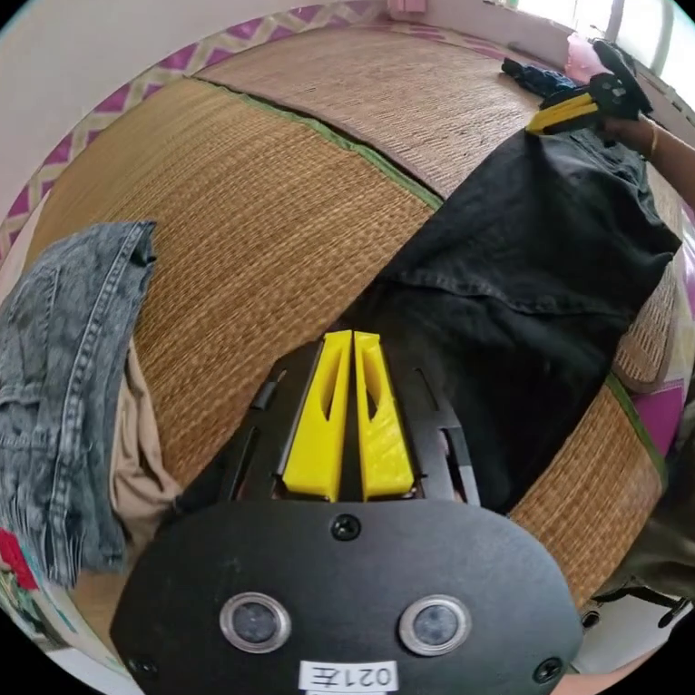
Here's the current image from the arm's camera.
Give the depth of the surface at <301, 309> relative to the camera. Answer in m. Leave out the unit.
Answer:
0.332
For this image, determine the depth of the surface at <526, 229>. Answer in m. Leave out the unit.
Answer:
0.325
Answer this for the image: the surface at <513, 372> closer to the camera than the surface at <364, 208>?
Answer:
yes
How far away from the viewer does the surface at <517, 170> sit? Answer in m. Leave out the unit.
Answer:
0.371
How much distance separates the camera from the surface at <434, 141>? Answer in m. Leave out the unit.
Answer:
0.429
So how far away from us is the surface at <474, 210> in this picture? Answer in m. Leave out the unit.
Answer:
0.347
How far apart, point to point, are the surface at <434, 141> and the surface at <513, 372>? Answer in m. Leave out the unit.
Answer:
0.509
